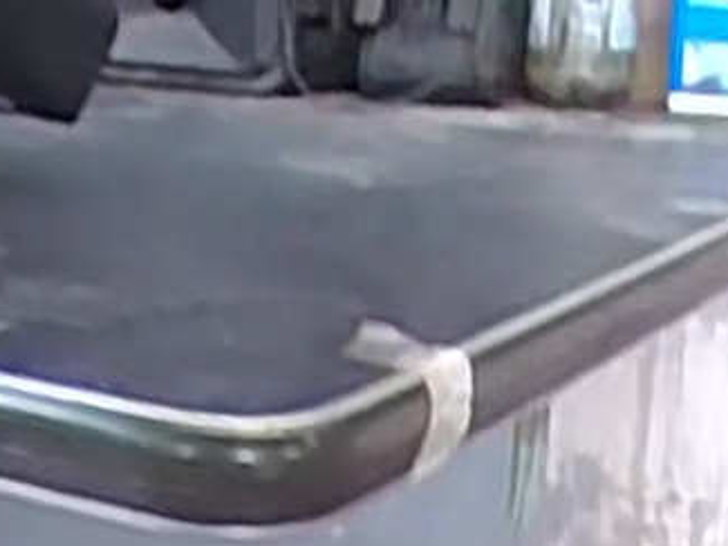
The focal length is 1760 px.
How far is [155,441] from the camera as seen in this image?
1.358 feet

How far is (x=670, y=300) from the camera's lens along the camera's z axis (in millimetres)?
636

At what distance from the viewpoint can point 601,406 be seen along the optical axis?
3.920 feet

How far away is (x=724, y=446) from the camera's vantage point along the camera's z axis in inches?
47.55

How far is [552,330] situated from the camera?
0.53m

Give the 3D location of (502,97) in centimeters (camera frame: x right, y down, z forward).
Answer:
(8.5, -10.7, 106.5)

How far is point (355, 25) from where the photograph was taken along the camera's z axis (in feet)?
3.50

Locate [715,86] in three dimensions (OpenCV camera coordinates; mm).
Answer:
(222, -118, 1102)

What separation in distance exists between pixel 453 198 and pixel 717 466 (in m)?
0.51

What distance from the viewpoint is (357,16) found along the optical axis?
1088 millimetres

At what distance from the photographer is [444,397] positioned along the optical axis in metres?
0.46

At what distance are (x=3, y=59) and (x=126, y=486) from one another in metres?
0.27

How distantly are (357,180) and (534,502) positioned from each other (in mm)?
503

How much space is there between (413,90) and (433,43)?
59 millimetres

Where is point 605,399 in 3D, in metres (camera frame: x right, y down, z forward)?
(0.163, 0.085, 1.191)

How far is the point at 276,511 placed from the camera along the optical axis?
1.347 ft
